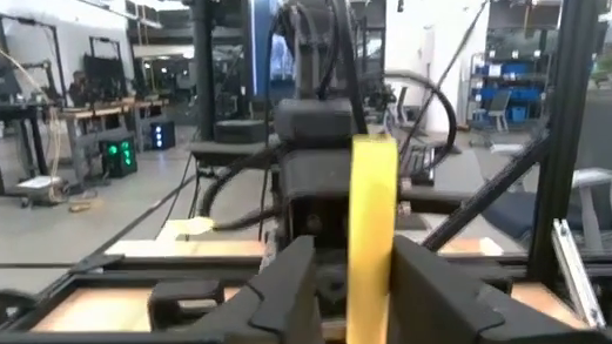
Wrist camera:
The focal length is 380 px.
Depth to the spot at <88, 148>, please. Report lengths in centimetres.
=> 450 centimeters.
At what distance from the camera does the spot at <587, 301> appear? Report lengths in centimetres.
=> 49 centimeters.
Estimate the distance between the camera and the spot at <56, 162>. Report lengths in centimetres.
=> 413 centimeters.
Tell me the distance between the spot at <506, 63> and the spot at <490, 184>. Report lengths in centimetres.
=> 543 centimeters.
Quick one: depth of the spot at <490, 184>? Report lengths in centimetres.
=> 55 centimeters.
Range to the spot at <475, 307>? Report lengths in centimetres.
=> 6 centimeters.
